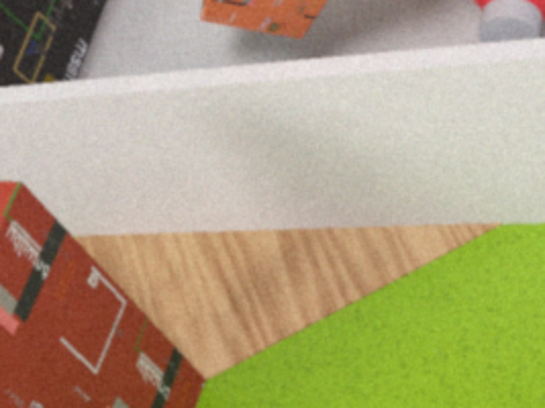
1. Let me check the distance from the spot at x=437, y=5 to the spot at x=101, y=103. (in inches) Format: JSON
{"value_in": 8.3}
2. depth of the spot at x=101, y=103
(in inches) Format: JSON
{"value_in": 26.5}
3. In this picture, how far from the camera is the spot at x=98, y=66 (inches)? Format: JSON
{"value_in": 34.1}
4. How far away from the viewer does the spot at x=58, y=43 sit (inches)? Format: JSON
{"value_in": 33.0}
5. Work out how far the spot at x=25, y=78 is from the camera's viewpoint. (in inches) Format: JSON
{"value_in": 32.1}
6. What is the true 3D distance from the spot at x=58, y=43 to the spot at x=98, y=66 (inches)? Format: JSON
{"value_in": 1.4}
